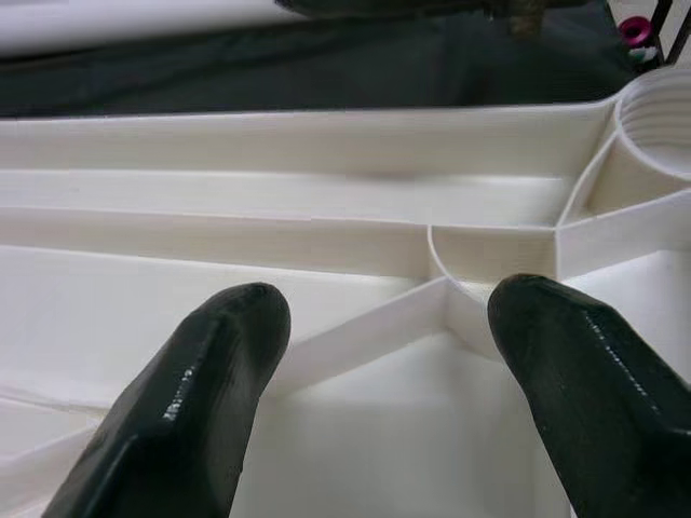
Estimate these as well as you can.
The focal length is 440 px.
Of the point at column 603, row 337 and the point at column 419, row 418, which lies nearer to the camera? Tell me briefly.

Pretty sure it's the point at column 603, row 337.

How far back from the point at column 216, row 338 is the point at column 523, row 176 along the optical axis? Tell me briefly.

My estimate is 9.6 cm.

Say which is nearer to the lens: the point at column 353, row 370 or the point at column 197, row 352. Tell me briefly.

The closer one is the point at column 197, row 352.

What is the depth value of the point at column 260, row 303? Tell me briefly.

The depth is 8.6 cm.

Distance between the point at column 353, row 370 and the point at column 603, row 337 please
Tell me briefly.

Approximately 7.7 cm.

